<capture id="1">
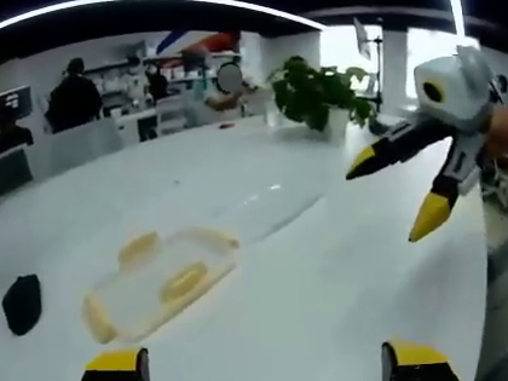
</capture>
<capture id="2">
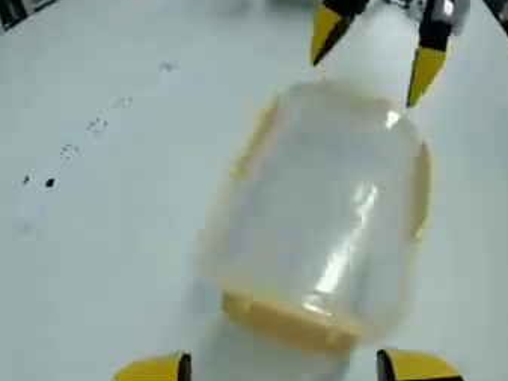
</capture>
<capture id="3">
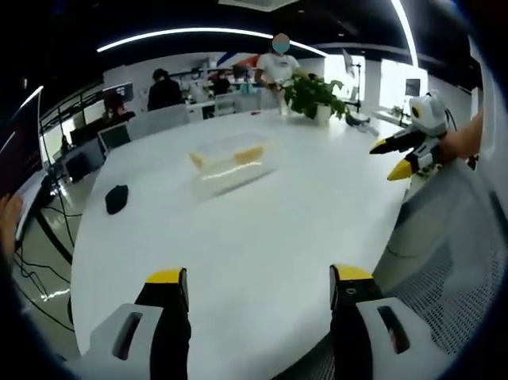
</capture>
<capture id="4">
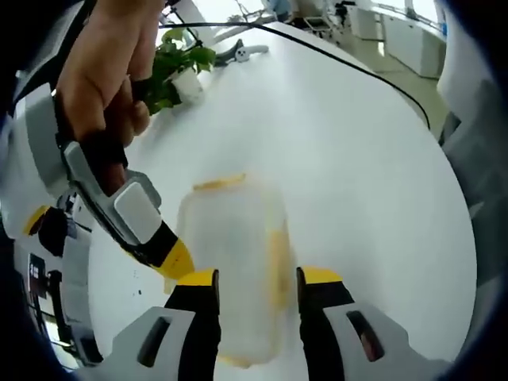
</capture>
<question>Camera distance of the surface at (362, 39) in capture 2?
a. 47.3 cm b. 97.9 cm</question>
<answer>a</answer>
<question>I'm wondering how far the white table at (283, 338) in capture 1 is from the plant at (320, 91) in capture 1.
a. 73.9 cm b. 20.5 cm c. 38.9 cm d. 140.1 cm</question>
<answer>a</answer>
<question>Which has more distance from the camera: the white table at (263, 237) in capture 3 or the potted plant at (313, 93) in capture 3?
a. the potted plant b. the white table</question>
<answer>a</answer>
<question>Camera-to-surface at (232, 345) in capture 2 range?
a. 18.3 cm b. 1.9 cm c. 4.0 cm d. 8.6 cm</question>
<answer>a</answer>
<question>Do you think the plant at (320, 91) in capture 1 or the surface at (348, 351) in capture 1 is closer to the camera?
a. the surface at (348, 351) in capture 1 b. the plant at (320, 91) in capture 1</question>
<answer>a</answer>
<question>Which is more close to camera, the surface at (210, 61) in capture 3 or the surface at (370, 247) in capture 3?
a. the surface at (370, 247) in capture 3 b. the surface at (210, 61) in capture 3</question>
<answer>a</answer>
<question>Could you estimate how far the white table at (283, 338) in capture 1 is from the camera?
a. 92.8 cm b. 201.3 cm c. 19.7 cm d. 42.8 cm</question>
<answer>c</answer>
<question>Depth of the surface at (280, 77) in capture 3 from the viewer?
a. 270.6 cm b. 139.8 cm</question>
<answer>b</answer>
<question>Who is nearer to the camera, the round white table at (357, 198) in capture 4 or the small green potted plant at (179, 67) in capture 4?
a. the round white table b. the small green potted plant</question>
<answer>a</answer>
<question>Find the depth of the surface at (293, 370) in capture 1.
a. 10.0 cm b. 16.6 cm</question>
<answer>b</answer>
